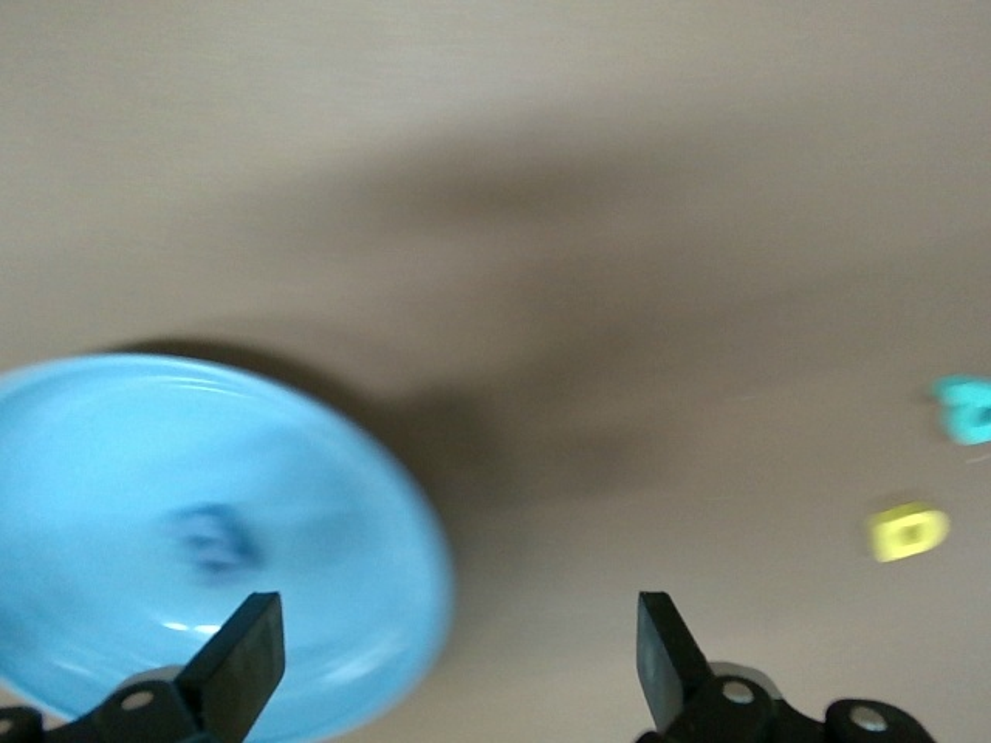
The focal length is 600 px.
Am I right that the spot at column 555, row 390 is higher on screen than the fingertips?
Yes.
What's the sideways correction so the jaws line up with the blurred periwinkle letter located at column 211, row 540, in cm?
For the blurred periwinkle letter located at column 211, row 540: 10.7 cm to the left.
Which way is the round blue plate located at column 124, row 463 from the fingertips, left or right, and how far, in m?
Approximately 0.136 m to the left.
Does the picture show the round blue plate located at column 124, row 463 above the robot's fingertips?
Yes.
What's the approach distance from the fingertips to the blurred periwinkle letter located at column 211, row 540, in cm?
7.6 cm ahead.
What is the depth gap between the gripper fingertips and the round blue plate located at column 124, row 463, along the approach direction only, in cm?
Around 6.9 cm forward.
